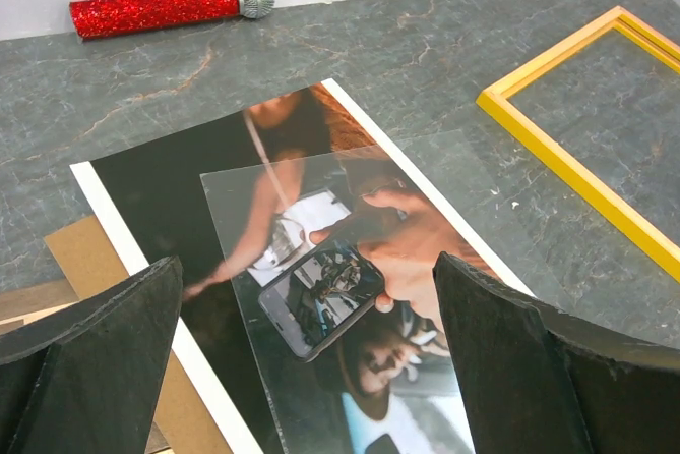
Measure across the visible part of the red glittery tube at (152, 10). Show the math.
Real size ≈ 18.3 cm
Edges: (73, 21), (238, 0)
Apparent size = √((238 - 73)² + (21 - 0)²) = 166 px
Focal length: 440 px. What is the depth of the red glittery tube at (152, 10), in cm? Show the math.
Distance from the camera = focal length · real size / apparent size = 440 · 18.3 / 166 = 48.5 cm
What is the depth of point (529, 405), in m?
0.09
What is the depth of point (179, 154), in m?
0.41
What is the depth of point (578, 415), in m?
0.07
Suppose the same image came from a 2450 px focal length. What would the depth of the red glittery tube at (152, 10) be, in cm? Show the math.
Distance from the camera = focal length · real size / apparent size = 2450 · 18.3 / 166 = 270.1 cm
